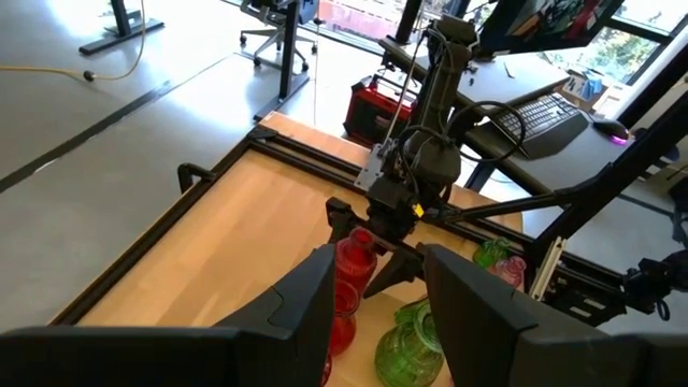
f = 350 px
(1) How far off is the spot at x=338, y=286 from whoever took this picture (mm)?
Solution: Estimated at 378 millimetres.
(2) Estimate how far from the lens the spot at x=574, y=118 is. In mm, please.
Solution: Around 1204 millimetres.
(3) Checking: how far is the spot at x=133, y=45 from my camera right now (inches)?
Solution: The depth is 105.3 inches.
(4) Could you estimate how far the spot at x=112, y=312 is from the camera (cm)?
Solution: About 54.3 centimetres from the camera.
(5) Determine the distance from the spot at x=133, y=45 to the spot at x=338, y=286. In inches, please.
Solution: Straight line: 122.0 inches.
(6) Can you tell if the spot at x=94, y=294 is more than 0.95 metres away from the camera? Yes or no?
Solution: no
